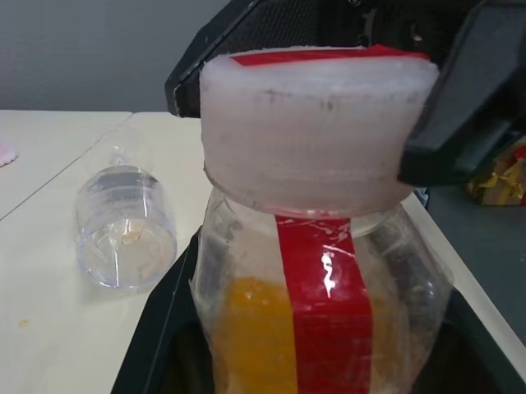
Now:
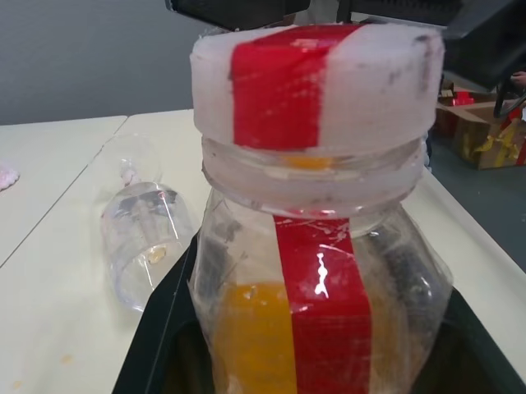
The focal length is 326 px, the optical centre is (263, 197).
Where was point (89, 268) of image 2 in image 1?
[65, 244]
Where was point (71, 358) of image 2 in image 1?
[27, 323]
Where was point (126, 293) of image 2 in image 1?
[94, 268]
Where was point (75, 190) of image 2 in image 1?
[68, 173]
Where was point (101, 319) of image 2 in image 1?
[65, 291]
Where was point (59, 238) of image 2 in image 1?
[43, 214]
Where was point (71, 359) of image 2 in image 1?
[27, 325]
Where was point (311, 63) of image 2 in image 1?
moved
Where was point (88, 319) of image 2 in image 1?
[53, 290]
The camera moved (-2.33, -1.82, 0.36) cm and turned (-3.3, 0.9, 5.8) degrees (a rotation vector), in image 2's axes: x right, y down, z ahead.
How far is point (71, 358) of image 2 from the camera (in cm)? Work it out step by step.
Same point in image 1: (27, 323)
Lens distortion: small
With the camera's turn undone = (27, 323) rotated by (3.3, -0.9, -5.8) degrees = (37, 326)
Disparity in x = 37 - 71 = -34 px
Pixels from centre = 37 - 263 = -226 px
Depth = (focal length * move right - pixels from centre * move ahead) / disparity = (326 * (-2.33) - (-226) * 0.36) / (-34) = (-759.58 - (-81.36)) / (-34) = -678.22 / (-34) = 19.9 cm
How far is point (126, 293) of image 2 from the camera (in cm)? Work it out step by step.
Same point in image 1: (94, 268)
Lens distortion: small
With the camera's turn undone = (94, 268) rotated by (3.3, -0.9, -5.8) degrees = (97, 266)
Disparity in x = 97 - 126 = -29 px
Pixels from centre = 97 - 263 = -166 px
Depth = (focal length * move right - pixels from centre * move ahead) / disparity = (326 * (-2.33) - (-166) * 0.36) / (-29) = (-759.58 - (-59.76)) / (-29) = -699.82 / (-29) = 24.1 cm
